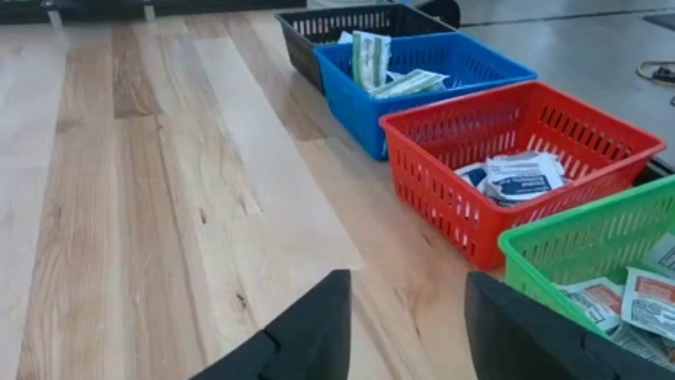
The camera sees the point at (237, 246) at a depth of 0.283 metres.
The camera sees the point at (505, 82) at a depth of 0.358 metres.
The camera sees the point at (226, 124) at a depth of 0.403 metres.
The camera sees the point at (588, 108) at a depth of 0.327 metres.
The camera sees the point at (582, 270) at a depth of 0.253 metres.
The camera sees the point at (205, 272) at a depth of 0.264 metres.
